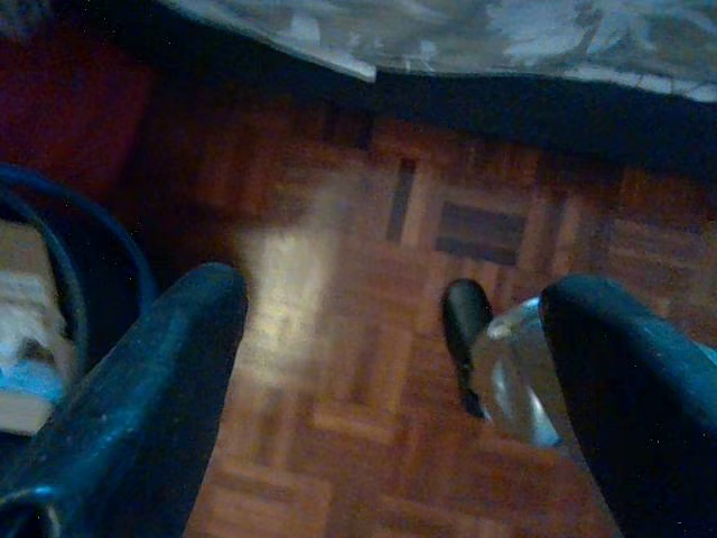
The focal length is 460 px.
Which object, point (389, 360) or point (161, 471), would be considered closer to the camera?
point (161, 471)

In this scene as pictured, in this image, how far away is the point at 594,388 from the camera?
0.262 feet

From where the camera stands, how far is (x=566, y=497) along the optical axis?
0.659m

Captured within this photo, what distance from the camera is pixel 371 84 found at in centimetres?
47.2

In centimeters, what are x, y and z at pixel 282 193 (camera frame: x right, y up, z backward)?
(-11.6, 11.5, -66.6)

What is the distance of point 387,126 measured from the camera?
652 mm

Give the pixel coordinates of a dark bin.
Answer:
(67, 293)

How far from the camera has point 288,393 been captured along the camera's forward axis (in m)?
0.674

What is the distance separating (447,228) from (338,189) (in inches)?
6.65

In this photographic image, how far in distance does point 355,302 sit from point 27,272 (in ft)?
1.293

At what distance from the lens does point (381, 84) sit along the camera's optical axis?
18.43 inches

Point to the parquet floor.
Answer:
(359, 280)

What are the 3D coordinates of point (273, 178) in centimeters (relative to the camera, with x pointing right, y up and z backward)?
(-12.9, 13.7, -66.6)

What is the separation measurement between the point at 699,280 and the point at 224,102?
0.745 m

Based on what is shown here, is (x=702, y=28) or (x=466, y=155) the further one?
(x=466, y=155)

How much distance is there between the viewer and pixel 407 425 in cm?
66.5

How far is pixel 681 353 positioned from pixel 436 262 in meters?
0.599

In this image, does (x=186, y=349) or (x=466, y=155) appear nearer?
(x=186, y=349)

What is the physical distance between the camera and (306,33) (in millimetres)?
389
